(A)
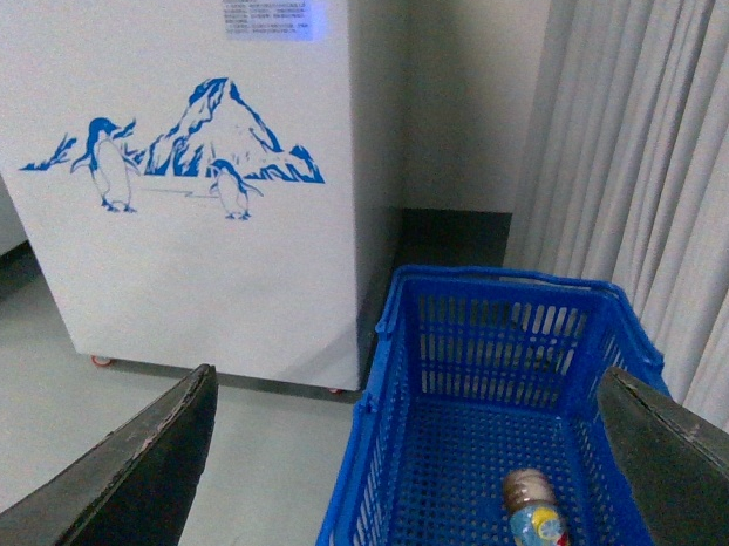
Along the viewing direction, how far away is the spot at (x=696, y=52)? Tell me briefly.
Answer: 17.2 inches from the camera.
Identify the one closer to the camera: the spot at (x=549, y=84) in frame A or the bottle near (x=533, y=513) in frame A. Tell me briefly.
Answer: The bottle near (x=533, y=513) in frame A is closer.
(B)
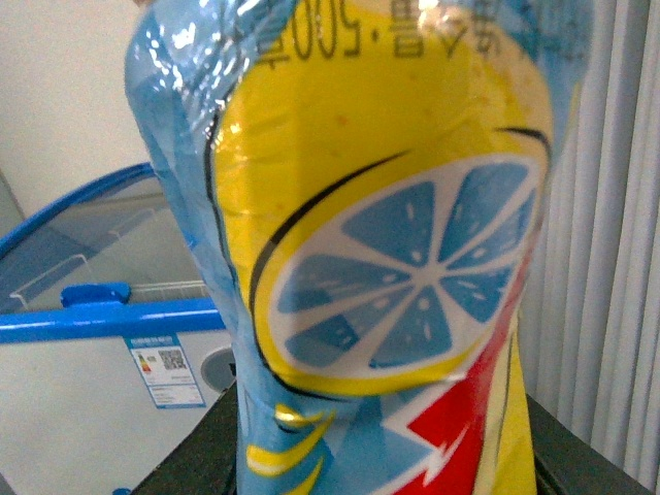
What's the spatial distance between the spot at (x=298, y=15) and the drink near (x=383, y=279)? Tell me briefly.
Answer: Just about 1.5 inches.
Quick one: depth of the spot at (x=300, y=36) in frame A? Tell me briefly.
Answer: 19.4 inches, roughly.
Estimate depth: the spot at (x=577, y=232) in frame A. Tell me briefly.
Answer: The spot at (x=577, y=232) in frame A sits about 28.8 inches away.
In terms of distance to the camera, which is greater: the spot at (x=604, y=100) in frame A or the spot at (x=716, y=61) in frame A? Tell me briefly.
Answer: The spot at (x=604, y=100) in frame A is farther.
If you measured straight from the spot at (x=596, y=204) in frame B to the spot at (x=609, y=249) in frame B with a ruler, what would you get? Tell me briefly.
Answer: Around 2.2 inches, point to point.
